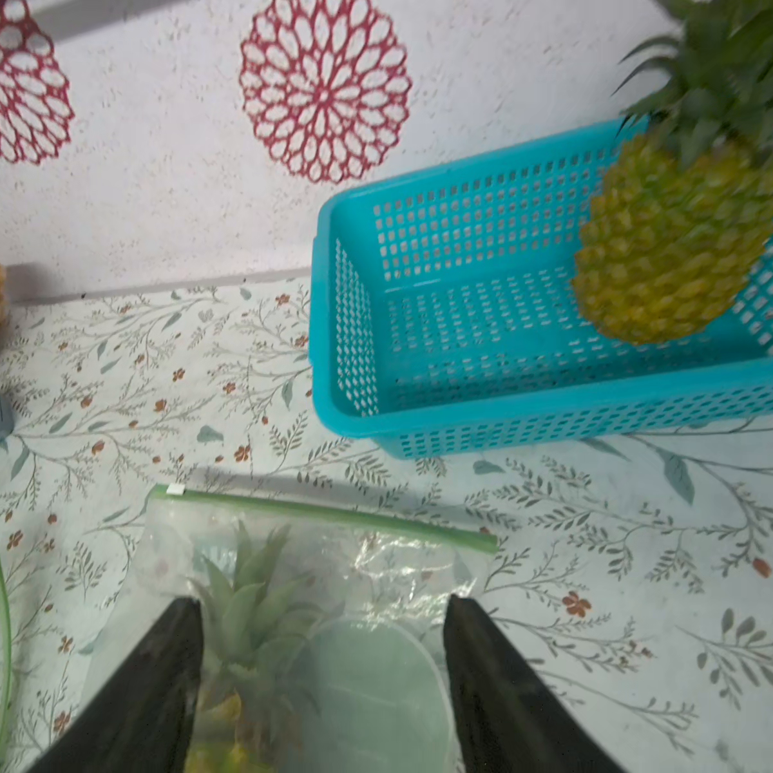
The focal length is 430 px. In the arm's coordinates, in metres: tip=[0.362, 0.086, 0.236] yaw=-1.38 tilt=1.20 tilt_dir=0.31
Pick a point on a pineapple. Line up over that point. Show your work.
Pineapple: pixel (679, 229)
Going straight down, the gripper lands at: (429, 726)
Offset right in the image ≈ 0.204 m
Offset up in the image ≈ 0.229 m
Image right, in the arm's axes = (cos(yaw), sin(yaw)) = (cos(-1.38), sin(-1.38)) = (0.190, -0.982)
Image up, in the arm's axes = (-sin(yaw), cos(yaw)) = (0.982, 0.190)
Move = offset right * image right + offset up * image up = 0.204 * (0.190, -0.982) + 0.229 * (0.982, 0.190) = (0.264, -0.157) m
Goal = tip + move = (0.362, 0.086) + (0.264, -0.157) = (0.626, -0.071) m
Distance to move = sqrt(0.264^2 + (-0.157)^2) = 0.307 m
Lined up to begin with (within 0.02 m)? 0.307 >= 0.02, so no
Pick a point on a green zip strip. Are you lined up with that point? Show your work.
Green zip strip: pixel (473, 540)
Going straight down, the gripper lands at: (429, 726)
Offset right in the image ≈ 0.044 m
Offset up in the image ≈ 0.091 m
Image right, in the arm's axes = (cos(yaw), sin(yaw)) = (cos(-1.38), sin(-1.38)) = (0.190, -0.982)
Image up, in the arm's axes = (-sin(yaw), cos(yaw)) = (0.982, 0.190)
Move = offset right * image right + offset up * image up = 0.044 * (0.190, -0.982) + 0.091 * (0.982, 0.190) = (0.098, -0.026) m
Goal = tip + move = (0.362, 0.086) + (0.098, -0.026) = (0.460, 0.060) m
Distance to move = sqrt(0.098^2 + (-0.026)^2) = 0.101 m
Lined up (within 0.02 m)? 0.101 >= 0.02, so no
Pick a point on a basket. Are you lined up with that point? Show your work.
Basket: pixel (460, 358)
Going straight down, the gripper lands at: (429, 726)
Offset right in the image ≈ 0.067 m
Offset up in the image ≈ 0.257 m
Image right, in the arm's axes = (cos(yaw), sin(yaw)) = (cos(-1.38), sin(-1.38)) = (0.190, -0.982)
Image up, in the arm's axes = (-sin(yaw), cos(yaw)) = (0.982, 0.190)
Move = offset right * image right + offset up * image up = 0.067 * (0.190, -0.982) + 0.257 * (0.982, 0.190) = (0.265, -0.017) m
Goal = tip + move = (0.362, 0.086) + (0.265, -0.017) = (0.627, 0.069) m
Distance to move = sqrt(0.265^2 + (-0.017)^2) = 0.266 m
Lined up (within 0.02 m)? 0.266 >= 0.02, so no
